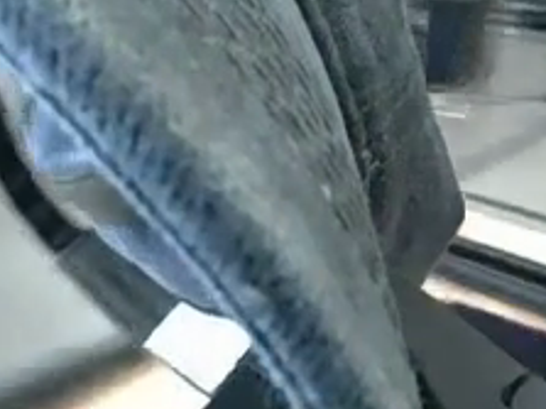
[request] Distance between the spot at x=150, y=42 and the spot at x=363, y=361 please
Use centimeters.
[reply] 3
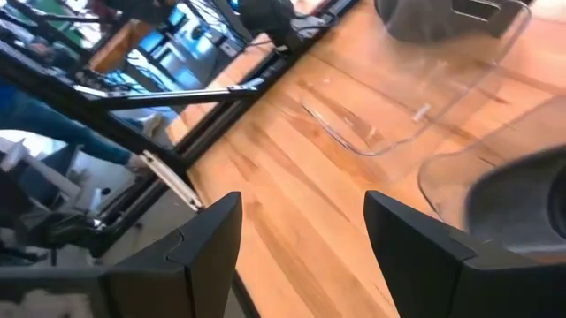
[request] Distance between the spot at x=113, y=111 and the spot at x=349, y=66 please
Use centimeters.
[reply] 44
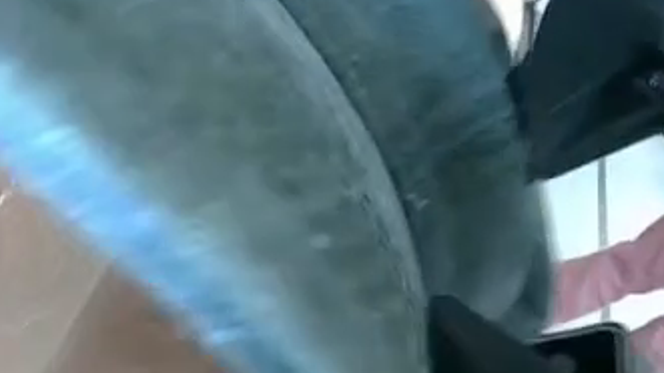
[request] Distance between the spot at x=456, y=279 and the spot at x=348, y=43 please
Use centimeters.
[reply] 6
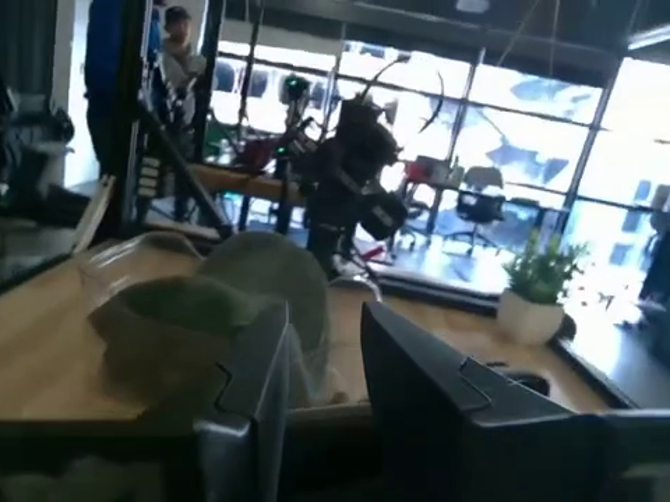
[request] Distance between the spot at x=525, y=117 and the spot at x=581, y=116 please
Use centimeters.
[reply] 46
